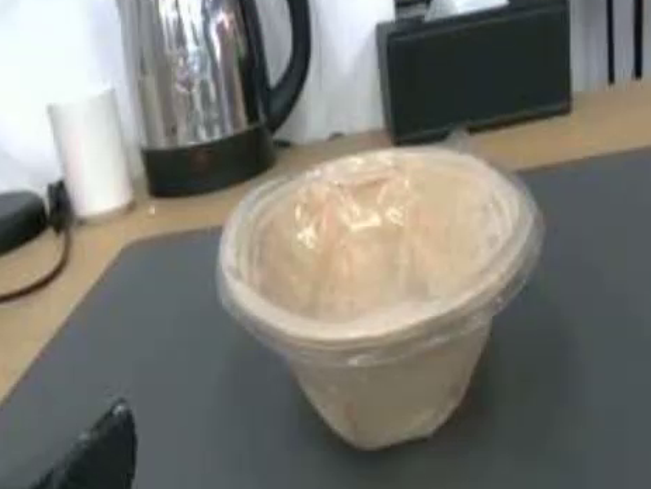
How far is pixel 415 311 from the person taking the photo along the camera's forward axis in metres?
0.243

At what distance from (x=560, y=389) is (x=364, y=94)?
0.595 m

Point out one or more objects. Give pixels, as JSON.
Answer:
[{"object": "bowl", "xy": [378, 292]}]

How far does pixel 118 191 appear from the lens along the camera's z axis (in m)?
0.749

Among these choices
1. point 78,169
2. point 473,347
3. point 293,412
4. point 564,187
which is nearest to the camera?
point 473,347

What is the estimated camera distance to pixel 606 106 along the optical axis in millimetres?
758

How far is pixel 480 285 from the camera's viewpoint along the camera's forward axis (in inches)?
9.91

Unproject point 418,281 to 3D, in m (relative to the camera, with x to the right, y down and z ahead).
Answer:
(0.048, 0.015, 0.351)

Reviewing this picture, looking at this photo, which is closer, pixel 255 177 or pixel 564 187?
pixel 564 187

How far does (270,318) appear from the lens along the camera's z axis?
250 millimetres

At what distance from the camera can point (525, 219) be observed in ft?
0.953

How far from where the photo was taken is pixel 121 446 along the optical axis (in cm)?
11.3

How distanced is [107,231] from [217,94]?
15.6cm

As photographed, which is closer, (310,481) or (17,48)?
(310,481)

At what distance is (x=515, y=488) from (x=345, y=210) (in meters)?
0.182

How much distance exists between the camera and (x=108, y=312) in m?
0.520

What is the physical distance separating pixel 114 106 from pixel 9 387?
350 millimetres

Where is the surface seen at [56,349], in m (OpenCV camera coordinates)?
(-0.189, 0.056, 0.486)
